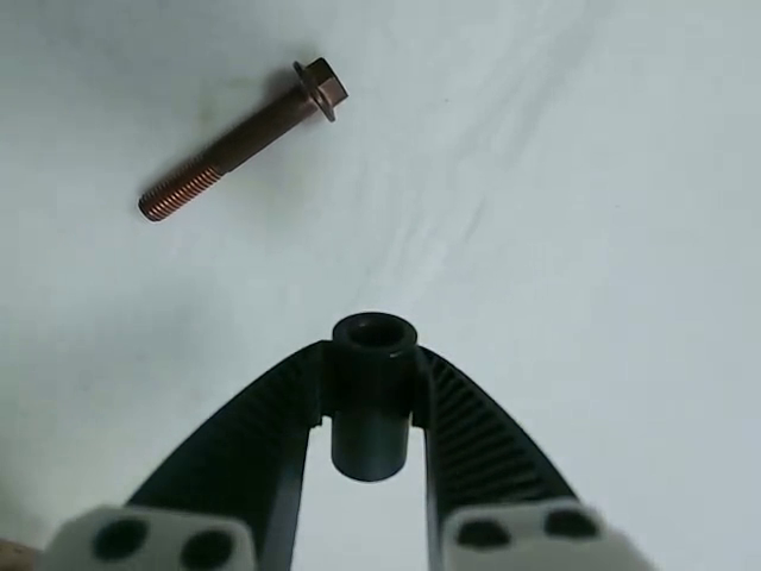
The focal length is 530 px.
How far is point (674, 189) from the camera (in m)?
0.194
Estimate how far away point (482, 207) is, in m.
0.185
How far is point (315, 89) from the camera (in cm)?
15.6
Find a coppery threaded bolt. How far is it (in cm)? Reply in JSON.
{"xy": [321, 92], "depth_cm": 15.7}
